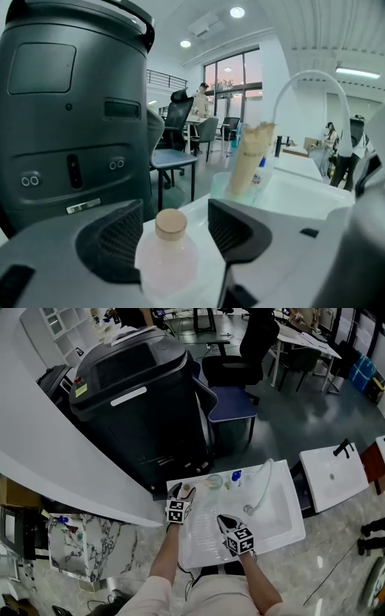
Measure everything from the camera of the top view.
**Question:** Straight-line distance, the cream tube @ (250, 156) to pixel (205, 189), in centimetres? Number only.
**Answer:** 133.6

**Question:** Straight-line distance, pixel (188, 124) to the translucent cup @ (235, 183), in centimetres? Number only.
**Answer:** 192.4

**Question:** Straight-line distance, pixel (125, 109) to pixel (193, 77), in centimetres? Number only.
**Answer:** 714.7

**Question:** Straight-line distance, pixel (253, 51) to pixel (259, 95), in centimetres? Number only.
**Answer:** 195.6

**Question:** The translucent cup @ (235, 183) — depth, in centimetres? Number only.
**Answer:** 15.1

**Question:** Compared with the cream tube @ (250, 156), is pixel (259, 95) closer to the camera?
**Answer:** no

